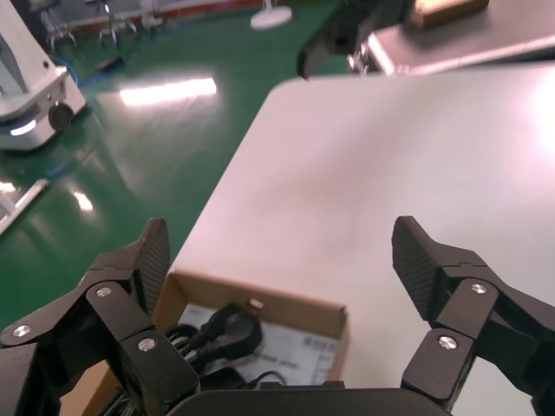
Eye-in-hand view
Is the surface at column 464, row 324 nearer to the camera than the surface at column 170, row 27, or the other way round?
Answer:
The surface at column 464, row 324
I'd like the distance from the camera to the surface at column 278, row 172.
Answer:
0.52 m
State how much farther from the camera the surface at column 93, row 96 is than the surface at column 34, row 250.
Answer:
1.07 m
Determine whether the surface at column 41, row 29 is positioned farther from the camera than the surface at column 73, row 217.
Answer:
Yes
